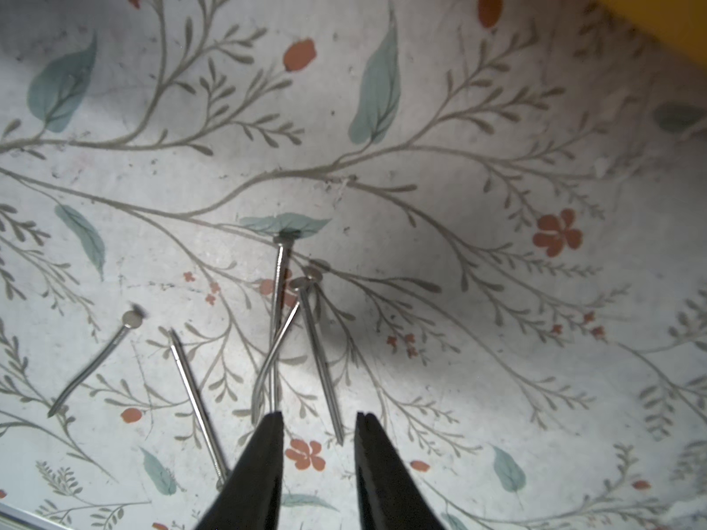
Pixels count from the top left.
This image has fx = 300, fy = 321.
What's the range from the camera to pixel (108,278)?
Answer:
Around 10.0 cm
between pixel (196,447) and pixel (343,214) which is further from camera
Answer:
Pixel (196,447)
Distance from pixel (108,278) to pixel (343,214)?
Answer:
Around 8.8 cm
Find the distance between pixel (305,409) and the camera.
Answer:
Around 12.0 cm
